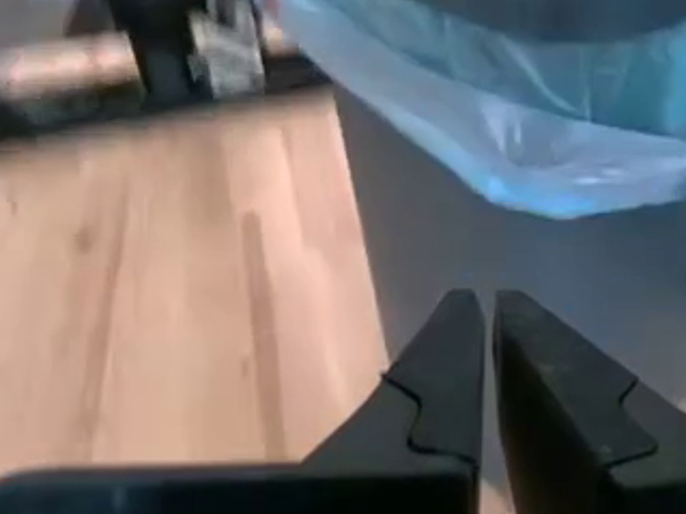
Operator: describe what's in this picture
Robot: A blurry wrist-cam view of dark gripper jaws at the bottom, a light wood surface on the left, a grey area beside it, and a translucent bluish plastic bag or liner at the top right.
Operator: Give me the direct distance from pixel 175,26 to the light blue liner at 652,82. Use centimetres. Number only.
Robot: 53.3
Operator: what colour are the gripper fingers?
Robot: The gripper fingers are black.
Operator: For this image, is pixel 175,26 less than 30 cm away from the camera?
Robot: No.
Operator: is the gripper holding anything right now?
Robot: No, the jaws look empty
